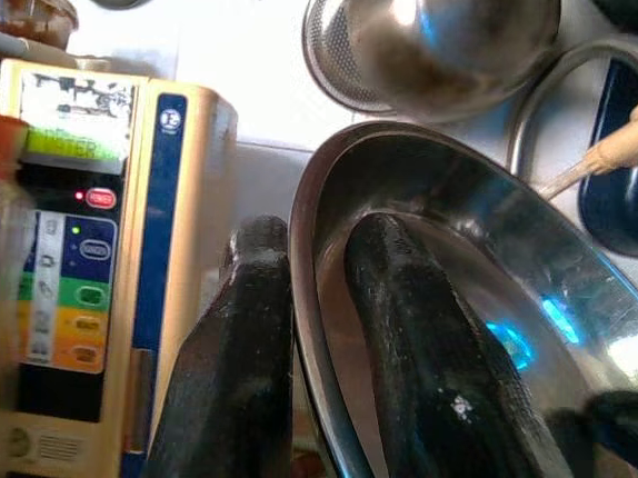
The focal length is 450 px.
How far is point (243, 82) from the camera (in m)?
0.480
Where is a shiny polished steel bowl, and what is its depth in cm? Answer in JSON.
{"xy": [454, 22], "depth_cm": 33.4}
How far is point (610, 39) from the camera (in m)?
0.341
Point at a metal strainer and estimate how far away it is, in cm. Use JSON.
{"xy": [326, 41], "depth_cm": 43.7}
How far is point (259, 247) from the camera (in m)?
0.089
